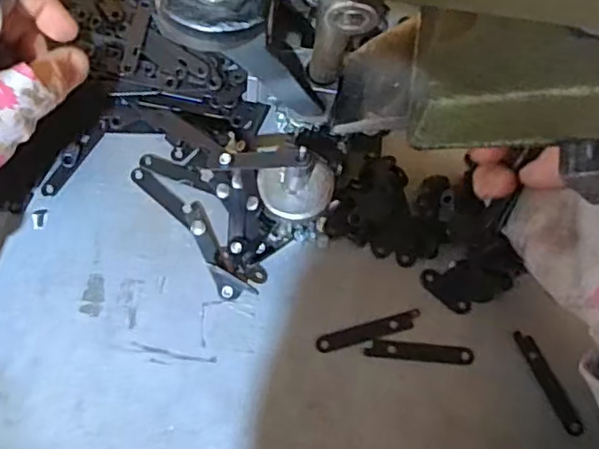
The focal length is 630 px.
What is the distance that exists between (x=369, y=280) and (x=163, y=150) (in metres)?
0.13

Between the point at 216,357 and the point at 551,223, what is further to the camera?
the point at 216,357

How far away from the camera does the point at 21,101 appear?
255 mm

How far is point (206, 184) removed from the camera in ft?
1.10

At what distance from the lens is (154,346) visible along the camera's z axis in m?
0.32

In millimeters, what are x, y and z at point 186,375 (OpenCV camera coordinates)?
(-56, 74, 314)

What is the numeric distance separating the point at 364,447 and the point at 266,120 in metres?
0.18

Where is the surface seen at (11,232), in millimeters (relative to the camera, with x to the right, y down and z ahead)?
(-152, 4, 324)

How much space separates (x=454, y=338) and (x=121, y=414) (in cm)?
17.0

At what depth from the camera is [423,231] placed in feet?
1.10

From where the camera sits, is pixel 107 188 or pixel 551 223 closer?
pixel 551 223

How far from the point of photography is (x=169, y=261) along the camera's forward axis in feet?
1.07

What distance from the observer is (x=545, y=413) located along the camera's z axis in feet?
1.06

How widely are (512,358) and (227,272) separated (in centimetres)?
15.0

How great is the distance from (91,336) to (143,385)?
0.04m

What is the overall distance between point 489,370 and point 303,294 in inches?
3.92

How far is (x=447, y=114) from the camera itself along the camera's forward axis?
0.17 metres

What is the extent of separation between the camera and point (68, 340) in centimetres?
31.2

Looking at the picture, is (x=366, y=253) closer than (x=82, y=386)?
No

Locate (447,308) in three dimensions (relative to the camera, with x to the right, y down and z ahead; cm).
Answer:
(7.5, 4.3, 33.4)

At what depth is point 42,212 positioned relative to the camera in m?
0.33
